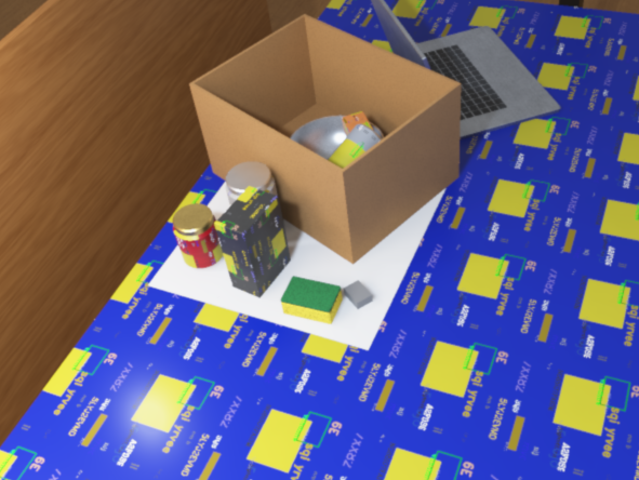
Let me know the depth of the point at (273, 94).

Approx. 1.66 m.

Let me know the depth of the laptop at (478, 70).

Approx. 1.78 m.

Let me know the depth of the sponge at (311, 300).

Approx. 1.34 m.

Let me know the depth of the jar at (197, 236).

Approx. 1.41 m.

Let me know the depth of the box at (253, 241).

Approx. 1.32 m.

